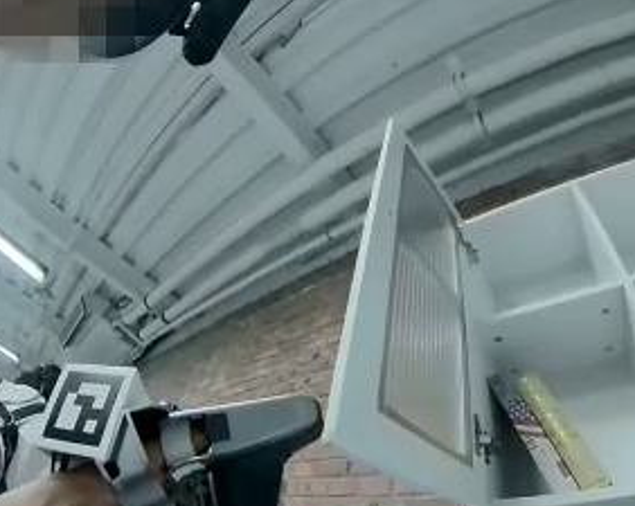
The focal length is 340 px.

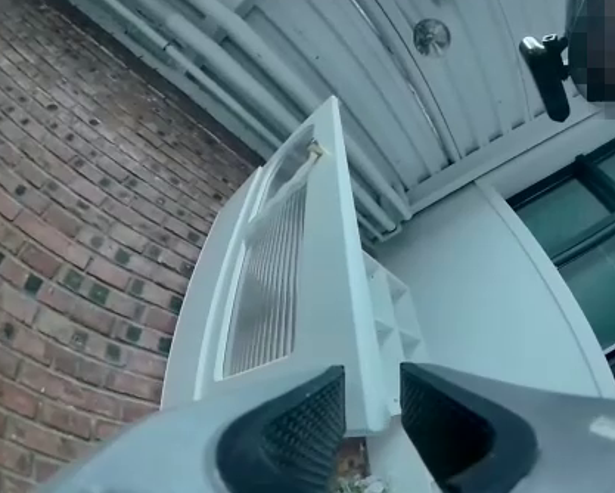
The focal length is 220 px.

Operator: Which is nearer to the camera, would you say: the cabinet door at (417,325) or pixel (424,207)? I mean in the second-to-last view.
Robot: the cabinet door at (417,325)
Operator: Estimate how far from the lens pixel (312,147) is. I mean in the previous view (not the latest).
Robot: 1.69 m
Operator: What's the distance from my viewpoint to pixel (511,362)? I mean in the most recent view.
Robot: 0.75 m
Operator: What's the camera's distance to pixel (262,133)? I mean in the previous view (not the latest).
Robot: 1.86 m
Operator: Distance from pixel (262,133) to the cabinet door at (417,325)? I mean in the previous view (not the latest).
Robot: 1.68 m
